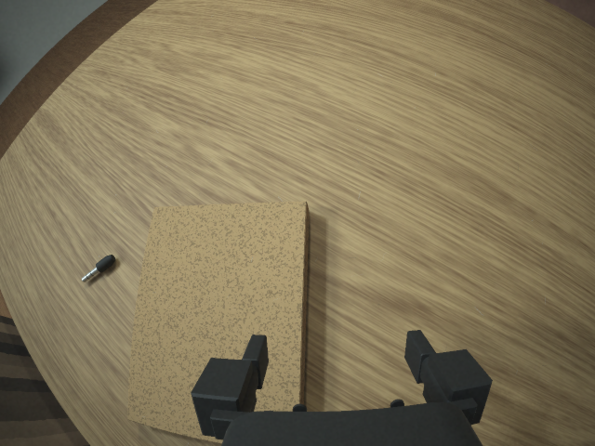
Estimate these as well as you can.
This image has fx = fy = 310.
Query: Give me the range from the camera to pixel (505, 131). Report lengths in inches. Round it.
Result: 12 in
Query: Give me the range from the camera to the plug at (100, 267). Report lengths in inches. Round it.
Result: 12 in
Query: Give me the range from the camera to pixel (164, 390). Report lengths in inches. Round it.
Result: 9 in
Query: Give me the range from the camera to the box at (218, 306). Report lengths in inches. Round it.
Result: 10 in
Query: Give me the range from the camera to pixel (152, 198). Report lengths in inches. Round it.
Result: 13 in
